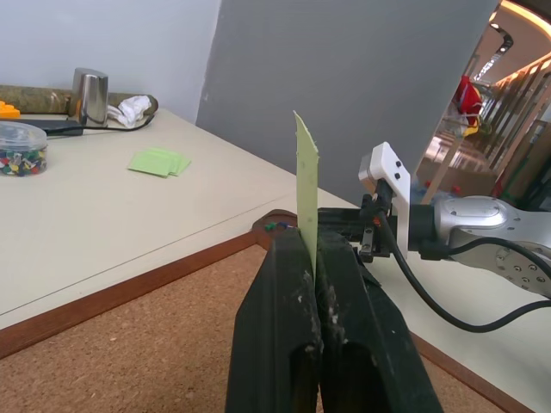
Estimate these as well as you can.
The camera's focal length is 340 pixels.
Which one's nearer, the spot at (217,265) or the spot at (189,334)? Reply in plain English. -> The spot at (189,334) is in front.
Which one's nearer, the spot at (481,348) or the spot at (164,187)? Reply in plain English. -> The spot at (481,348) is in front.
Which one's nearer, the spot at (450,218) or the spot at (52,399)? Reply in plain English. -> The spot at (52,399) is in front.
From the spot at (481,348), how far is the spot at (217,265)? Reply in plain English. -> Close to 264 mm.
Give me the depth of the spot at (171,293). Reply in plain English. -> 251 mm or so.
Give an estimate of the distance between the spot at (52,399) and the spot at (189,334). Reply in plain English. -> Looks like 80 mm.
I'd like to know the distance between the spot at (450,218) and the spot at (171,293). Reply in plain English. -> They're about 242 mm apart.
